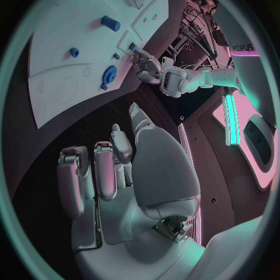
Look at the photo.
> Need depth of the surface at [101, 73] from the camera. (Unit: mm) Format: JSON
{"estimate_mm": 203}
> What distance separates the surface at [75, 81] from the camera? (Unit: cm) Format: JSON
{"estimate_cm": 13.8}
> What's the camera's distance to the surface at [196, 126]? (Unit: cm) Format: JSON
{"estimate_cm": 210.1}
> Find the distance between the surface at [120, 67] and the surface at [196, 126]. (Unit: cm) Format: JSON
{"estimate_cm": 266.5}
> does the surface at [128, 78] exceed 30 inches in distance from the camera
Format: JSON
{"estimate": false}
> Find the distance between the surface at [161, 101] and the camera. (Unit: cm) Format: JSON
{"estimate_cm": 248.4}
